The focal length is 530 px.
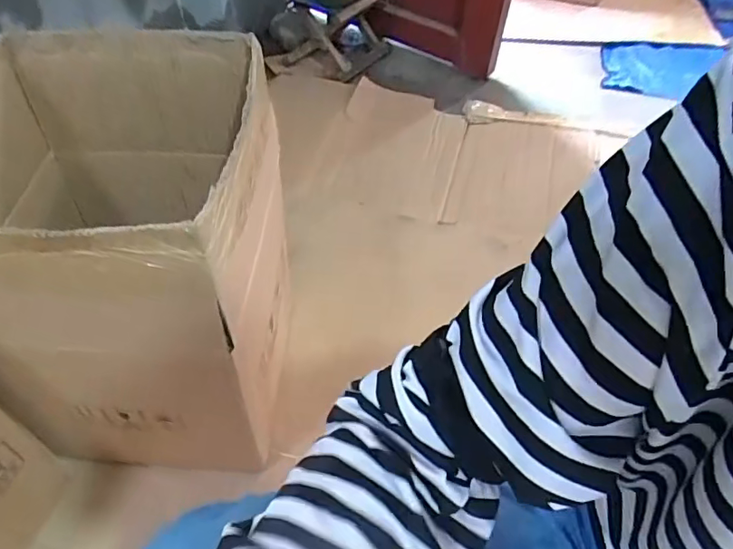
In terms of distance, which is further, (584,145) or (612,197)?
(584,145)

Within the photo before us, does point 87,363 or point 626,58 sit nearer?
point 87,363

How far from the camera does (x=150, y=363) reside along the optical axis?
52.9 cm

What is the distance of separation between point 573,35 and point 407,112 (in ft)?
2.100

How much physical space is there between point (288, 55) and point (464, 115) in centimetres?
51.0

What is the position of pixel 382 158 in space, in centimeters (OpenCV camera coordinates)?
(3.3, -25.6, 123.1)

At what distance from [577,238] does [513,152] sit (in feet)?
3.593

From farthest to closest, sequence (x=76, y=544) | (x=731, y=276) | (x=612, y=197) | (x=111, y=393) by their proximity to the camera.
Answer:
(x=76, y=544) → (x=111, y=393) → (x=612, y=197) → (x=731, y=276)

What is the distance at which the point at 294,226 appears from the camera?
102.9 centimetres

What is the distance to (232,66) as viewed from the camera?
624 millimetres

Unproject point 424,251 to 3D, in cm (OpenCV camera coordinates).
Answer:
(10.7, -4.1, 103.4)

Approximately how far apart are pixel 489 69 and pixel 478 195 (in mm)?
435

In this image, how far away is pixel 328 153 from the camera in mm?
1206

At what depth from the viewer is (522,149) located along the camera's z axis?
127.4 centimetres

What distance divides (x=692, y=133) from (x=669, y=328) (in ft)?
0.217

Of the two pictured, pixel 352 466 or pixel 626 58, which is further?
pixel 626 58

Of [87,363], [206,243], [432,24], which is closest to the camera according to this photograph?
[206,243]

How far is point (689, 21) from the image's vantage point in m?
1.679

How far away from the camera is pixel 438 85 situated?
143.5cm

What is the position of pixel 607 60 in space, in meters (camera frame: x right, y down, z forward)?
(0.654, -0.581, 1.562)

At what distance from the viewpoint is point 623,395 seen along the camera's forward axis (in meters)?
0.208

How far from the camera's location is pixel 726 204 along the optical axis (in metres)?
0.174

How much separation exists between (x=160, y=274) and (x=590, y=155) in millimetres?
1108
